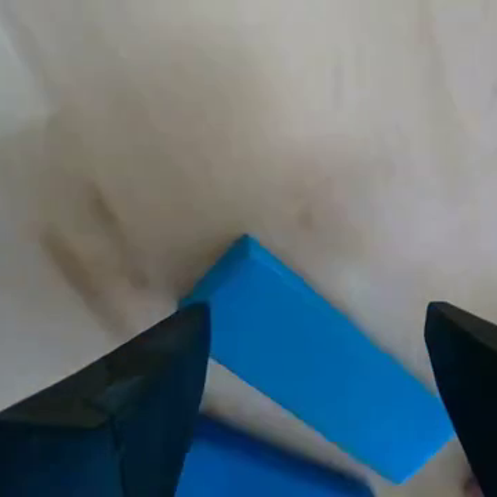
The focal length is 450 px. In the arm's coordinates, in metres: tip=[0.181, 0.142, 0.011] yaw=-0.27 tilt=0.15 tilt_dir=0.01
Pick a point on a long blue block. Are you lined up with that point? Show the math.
Long blue block: pixel (316, 362)
Spot straight below the gripper: (313, 302)
Offset right in the image ≈ 0.001 m
Offset up in the image ≈ -0.018 m
Image right, in the arm's axes = (cos(yaw), sin(yaw)) = (cos(-0.27), sin(-0.27)) = (0.964, -0.267)
Image up, in the arm's axes = (-sin(yaw), cos(yaw)) = (0.267, 0.964)
Move = offset right × image right + offset up × image up = 0.001 × (0.964, -0.267) + (-0.018) × (0.267, 0.964) = (-0.004, -0.018) m
New position = tip + move = (0.181, 0.142) + (-0.004, -0.018) = (0.177, 0.124) m
Distance to move = √((-0.004)² + (-0.018)²) = 0.018 m
Lined up (within 0.02 m)? 0.018 < 0.02, so yes
